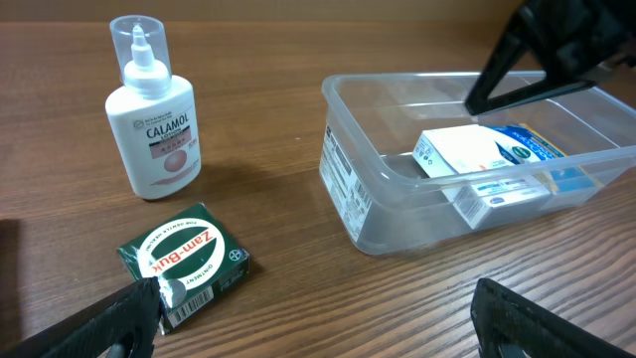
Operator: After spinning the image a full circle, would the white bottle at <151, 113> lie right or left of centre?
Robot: left
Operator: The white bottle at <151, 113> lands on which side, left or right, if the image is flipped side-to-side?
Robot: right
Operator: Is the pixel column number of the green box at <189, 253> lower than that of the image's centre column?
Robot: yes
